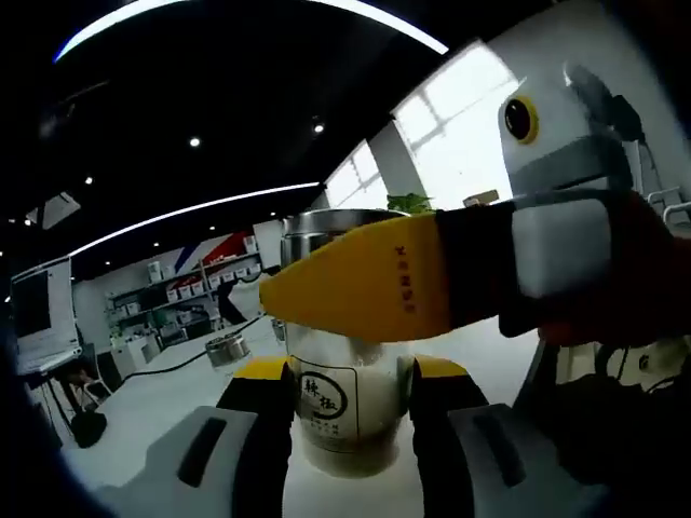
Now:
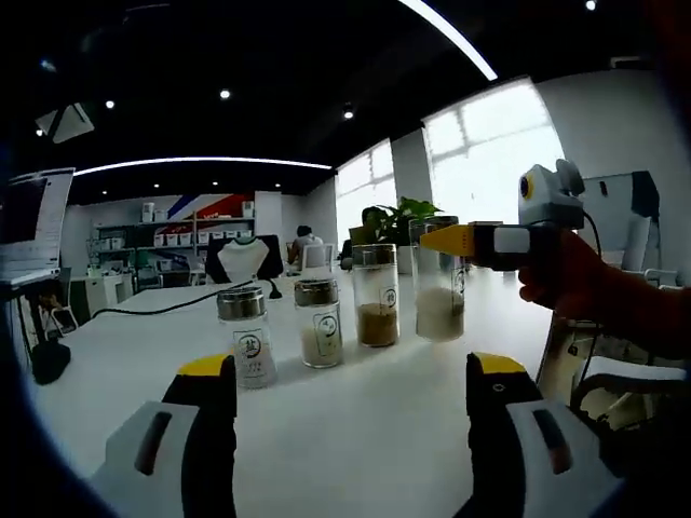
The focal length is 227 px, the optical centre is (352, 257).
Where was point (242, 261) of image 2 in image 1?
[251, 299]
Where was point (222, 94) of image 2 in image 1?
[192, 142]
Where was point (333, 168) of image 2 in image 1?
[320, 183]
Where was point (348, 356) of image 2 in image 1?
hidden
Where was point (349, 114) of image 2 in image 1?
[319, 128]
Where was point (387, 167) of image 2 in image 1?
[371, 168]
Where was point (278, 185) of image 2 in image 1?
[273, 213]
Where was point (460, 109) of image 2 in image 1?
[423, 91]
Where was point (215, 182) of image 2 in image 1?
[212, 227]
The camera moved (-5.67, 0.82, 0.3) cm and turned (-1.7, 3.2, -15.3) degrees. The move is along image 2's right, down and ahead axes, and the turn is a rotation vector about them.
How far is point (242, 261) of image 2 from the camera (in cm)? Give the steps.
Match in image 1: (251, 299)
Lens distortion: too large to triangulate
Estimated depth ≈ 117.8 cm
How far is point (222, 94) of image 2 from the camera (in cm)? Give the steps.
Match in image 1: (192, 142)
Lens distortion: too large to triangulate
Estimated depth ≈ 158.1 cm
